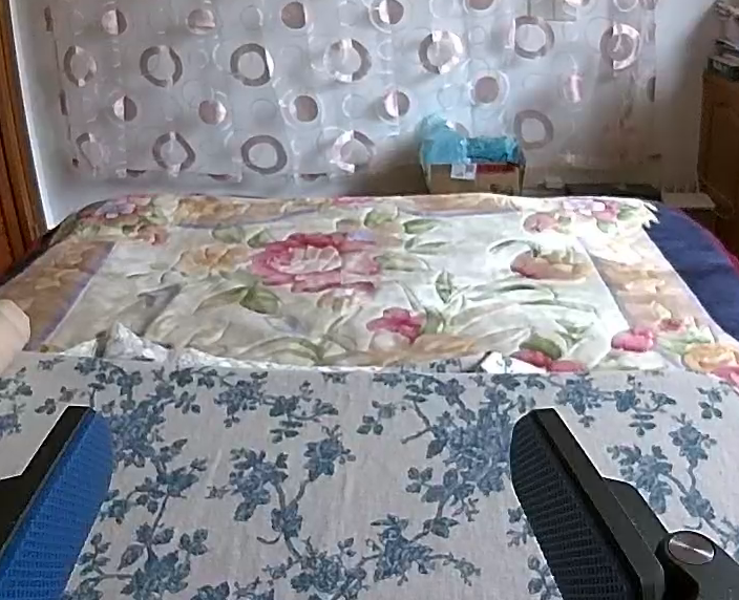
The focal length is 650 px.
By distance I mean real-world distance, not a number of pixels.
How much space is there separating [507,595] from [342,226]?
117.7cm

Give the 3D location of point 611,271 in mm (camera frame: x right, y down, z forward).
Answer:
(459, -49, 1174)

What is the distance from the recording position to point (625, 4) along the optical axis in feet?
5.992

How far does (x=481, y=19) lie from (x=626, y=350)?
54.58 inches

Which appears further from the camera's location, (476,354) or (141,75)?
(141,75)

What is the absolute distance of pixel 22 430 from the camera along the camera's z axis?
382mm

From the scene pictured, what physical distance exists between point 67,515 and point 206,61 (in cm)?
213.3

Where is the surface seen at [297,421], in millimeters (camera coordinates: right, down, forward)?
(-44, 75, 398)

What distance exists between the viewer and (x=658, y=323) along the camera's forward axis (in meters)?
0.987

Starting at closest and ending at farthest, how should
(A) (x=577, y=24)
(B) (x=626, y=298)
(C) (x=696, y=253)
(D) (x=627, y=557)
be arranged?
(D) (x=627, y=557)
(B) (x=626, y=298)
(C) (x=696, y=253)
(A) (x=577, y=24)

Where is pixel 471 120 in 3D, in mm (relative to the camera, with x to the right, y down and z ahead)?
(342, -583, 2062)

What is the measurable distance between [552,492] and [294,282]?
109.3cm

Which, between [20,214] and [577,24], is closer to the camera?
[20,214]

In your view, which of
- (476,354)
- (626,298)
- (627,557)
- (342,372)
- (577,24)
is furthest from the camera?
(577,24)

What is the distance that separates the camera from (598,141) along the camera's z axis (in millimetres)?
2042

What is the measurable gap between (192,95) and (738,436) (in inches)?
80.11

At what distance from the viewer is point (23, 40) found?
1.953 m

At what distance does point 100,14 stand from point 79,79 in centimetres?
24.9

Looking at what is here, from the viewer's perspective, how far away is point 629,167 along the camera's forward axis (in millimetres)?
2069

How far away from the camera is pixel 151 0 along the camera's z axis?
6.228 feet

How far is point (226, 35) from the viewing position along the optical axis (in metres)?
1.956

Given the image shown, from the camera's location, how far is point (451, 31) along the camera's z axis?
76.60 inches
